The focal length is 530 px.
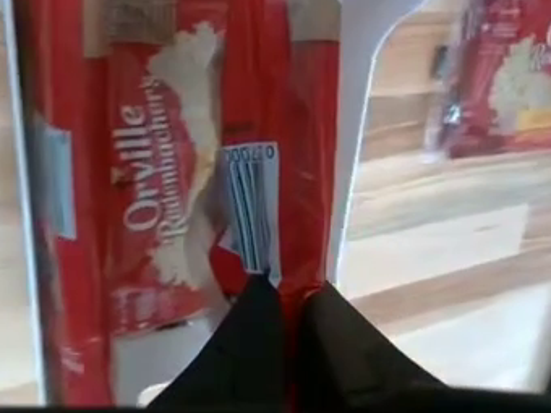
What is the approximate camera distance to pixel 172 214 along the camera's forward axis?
219 millimetres

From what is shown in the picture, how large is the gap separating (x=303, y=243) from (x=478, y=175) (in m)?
0.293

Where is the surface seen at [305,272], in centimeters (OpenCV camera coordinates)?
(0.5, 1.3, 10.0)

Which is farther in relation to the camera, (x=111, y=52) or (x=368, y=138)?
(x=368, y=138)

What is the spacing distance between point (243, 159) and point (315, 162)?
0.013 m

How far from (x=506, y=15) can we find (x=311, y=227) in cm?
26.1

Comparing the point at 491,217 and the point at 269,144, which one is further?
the point at 491,217

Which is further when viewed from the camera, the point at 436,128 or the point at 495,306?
the point at 495,306

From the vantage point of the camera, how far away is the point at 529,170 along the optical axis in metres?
0.389

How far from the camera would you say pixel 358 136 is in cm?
29.5

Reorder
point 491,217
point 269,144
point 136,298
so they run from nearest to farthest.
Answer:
point 269,144 → point 136,298 → point 491,217

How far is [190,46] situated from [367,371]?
165mm

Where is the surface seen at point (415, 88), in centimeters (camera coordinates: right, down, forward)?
(7.7, -6.6, 30.3)

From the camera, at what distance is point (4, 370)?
23.7 cm

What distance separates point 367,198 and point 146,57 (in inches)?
6.57

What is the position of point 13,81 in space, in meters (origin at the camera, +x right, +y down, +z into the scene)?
(-0.102, -0.049, 0.195)

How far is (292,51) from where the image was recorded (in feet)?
0.319

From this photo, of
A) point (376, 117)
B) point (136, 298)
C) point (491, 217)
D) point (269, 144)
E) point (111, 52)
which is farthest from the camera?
point (491, 217)

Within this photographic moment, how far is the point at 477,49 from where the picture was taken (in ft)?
1.013

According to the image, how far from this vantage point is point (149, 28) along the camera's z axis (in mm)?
192

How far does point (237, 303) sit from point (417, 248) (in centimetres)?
28.7

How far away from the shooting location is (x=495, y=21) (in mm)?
304

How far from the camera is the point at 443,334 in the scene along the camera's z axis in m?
0.415
